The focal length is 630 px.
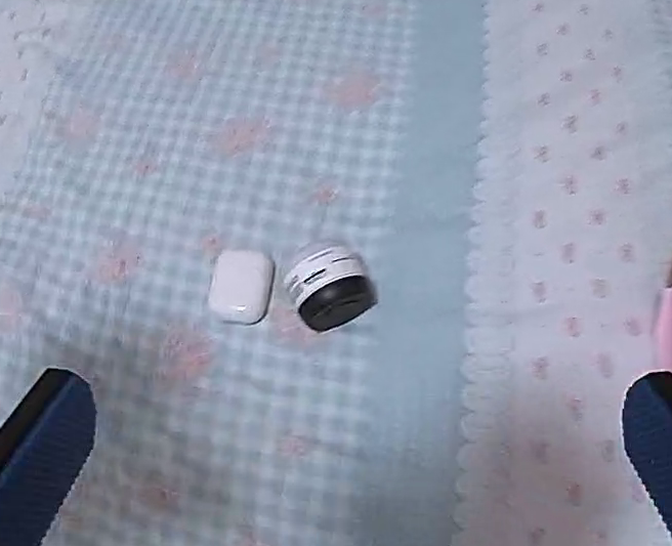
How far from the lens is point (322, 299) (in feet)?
1.35

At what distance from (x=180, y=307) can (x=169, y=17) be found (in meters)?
0.32

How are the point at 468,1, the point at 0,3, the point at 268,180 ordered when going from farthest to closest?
the point at 0,3
the point at 468,1
the point at 268,180

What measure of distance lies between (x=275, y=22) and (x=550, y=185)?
303mm

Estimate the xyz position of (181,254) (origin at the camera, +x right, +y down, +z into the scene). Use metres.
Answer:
(-0.118, -0.013, 0.474)

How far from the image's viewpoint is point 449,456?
1.293 ft

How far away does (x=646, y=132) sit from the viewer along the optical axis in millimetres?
477

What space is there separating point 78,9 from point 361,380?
50.3cm

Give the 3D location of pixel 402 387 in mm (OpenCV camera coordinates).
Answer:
(44, 77, 418)

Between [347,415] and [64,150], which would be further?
[64,150]

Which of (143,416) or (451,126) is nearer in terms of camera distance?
(143,416)

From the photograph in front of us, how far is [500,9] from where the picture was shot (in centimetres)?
54.9

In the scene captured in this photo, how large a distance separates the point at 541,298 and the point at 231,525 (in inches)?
10.32

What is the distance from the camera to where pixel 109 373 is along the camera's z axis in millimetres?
436

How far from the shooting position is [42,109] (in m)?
0.55

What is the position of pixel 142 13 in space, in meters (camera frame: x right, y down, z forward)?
(-0.203, -0.264, 0.594)

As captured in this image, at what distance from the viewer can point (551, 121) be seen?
0.49 meters

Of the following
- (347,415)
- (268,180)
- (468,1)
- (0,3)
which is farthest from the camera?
(0,3)

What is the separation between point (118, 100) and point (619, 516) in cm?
53.3

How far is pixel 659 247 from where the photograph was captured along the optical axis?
0.44 m

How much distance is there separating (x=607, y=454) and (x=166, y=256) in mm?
349

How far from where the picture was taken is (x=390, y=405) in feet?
1.36
